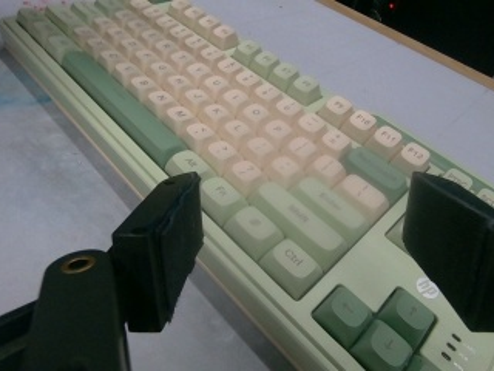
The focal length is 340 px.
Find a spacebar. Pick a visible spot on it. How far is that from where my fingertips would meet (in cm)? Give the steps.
Where the fingertips would meet: pixel (303, 205), depth ≈ 11.2 cm
Spacebar: pixel (131, 115), depth ≈ 18.5 cm
Ahead = object depth - fingertip depth = 18.5 - 11.2 = 7.3 cm
Right of the fingertips ≈ -8.9 cm
Down from the fingertips ≈ -4.5 cm
Straight-line distance = sqrt(ahead^2 + right^2 + down^2) = sqrt(7.3^2 + (-8.9)^2 + (-4.5)^2) = 12.4 cm
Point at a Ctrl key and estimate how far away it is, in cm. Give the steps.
Pixel: (292, 268)
Opposite edges: (273, 249), (309, 285)
Span in pixels = sqrt((309 - 273)^2 + (285 - 249)^2) = 51 px
Actual span ≈ 2.1 cm
Distance from the camera = focal length * actual span / span in pixels = 340 * 2.1 / 51 = 14.0 cm
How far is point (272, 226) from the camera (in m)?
0.151
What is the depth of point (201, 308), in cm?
14.8
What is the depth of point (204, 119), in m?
0.198
